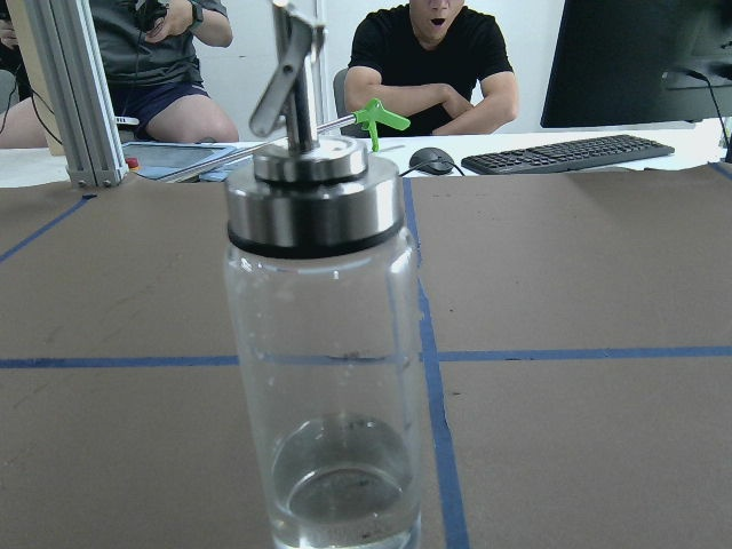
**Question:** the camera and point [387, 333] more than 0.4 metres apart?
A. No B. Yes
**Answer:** A

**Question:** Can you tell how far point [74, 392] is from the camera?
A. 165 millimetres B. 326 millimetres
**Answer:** B

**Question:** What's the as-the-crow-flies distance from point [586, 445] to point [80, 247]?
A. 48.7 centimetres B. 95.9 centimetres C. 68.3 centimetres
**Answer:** A

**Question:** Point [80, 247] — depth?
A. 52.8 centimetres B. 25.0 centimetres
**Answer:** A

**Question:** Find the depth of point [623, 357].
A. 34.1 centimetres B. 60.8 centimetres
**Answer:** A

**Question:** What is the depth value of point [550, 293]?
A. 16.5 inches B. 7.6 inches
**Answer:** A

